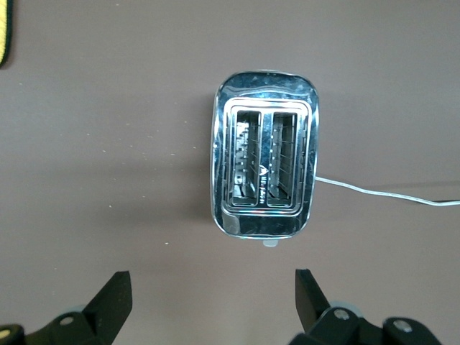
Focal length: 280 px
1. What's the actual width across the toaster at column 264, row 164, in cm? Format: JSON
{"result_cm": 15.4}
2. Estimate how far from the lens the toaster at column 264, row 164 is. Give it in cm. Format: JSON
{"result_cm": 40.7}
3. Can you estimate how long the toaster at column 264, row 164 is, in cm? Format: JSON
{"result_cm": 24.5}
